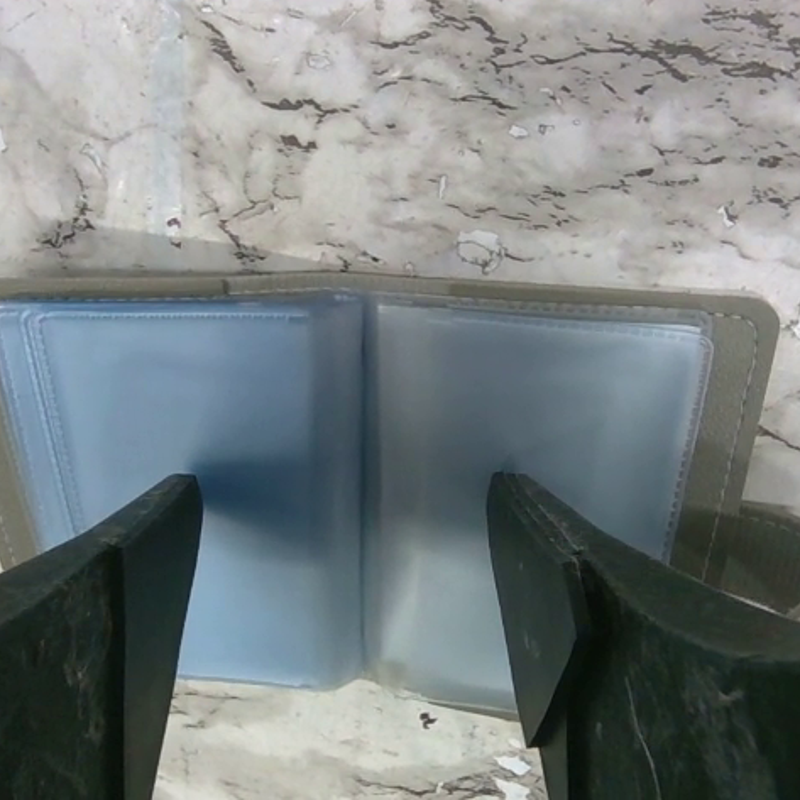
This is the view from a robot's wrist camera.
So if I just push forward from here, do I pass within 4.7 cm of the grey card holder near <340, 393>? True or false?
Answer: true
What depth would a depth sensor at the camera report for the grey card holder near <340, 393>?
Answer: about 14.1 cm
